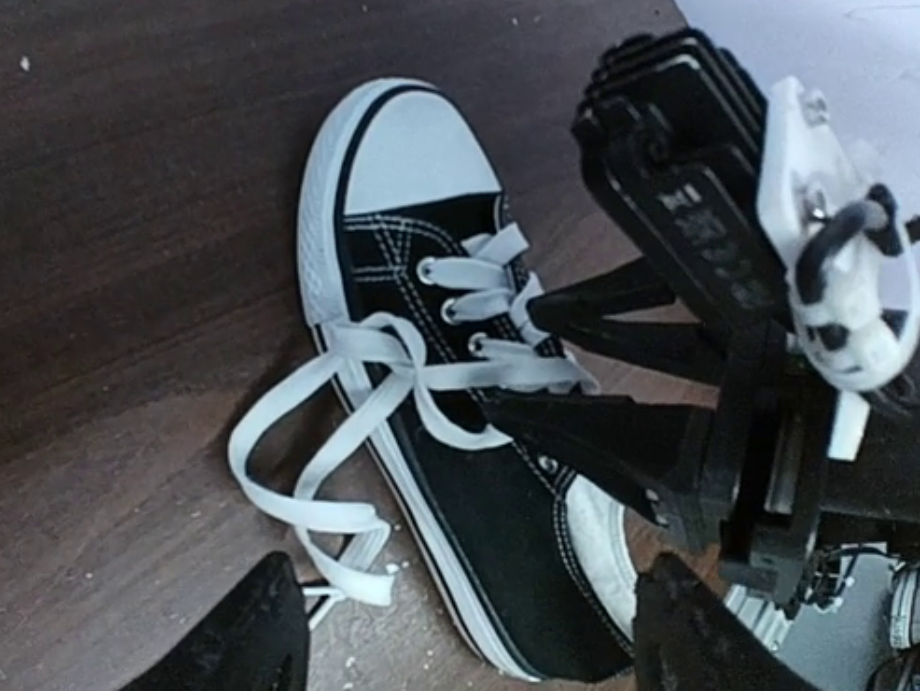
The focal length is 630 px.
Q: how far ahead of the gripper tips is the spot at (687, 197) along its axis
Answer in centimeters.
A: 2.5 cm
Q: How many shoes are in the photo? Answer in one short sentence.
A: There is one shoe.
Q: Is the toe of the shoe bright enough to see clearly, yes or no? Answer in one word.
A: Yes
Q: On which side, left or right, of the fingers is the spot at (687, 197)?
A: right
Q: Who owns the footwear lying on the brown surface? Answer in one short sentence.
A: The photo can't tell us who owns it.
